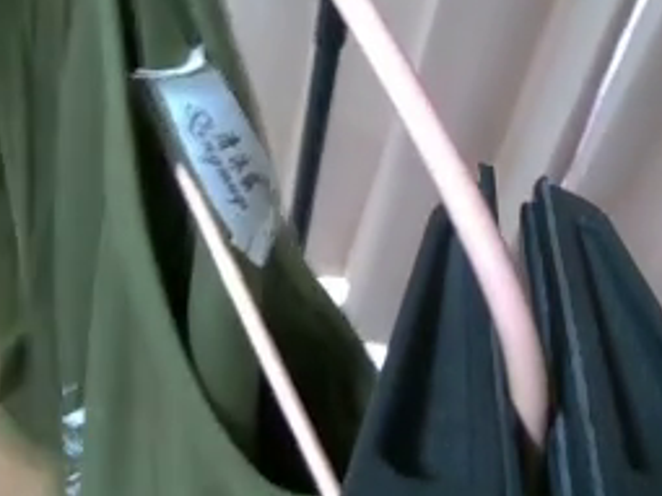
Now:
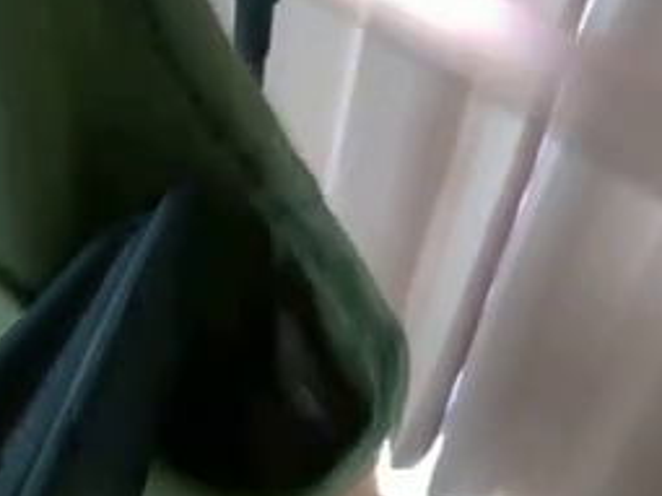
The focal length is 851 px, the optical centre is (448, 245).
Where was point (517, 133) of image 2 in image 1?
[560, 126]
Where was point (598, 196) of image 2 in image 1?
[627, 189]
